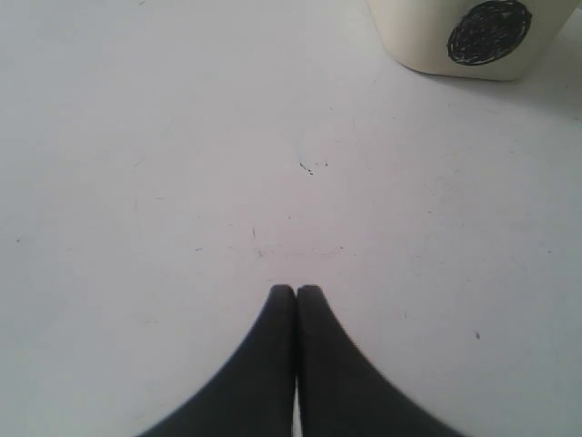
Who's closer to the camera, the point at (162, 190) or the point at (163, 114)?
Pretty sure it's the point at (162, 190).

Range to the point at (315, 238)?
Its depth is about 30.6 centimetres.

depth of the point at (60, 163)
Looks like 31.2 centimetres.

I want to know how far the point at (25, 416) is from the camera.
Approximately 19.8 centimetres.

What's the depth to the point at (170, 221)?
It's 29.3 centimetres away.

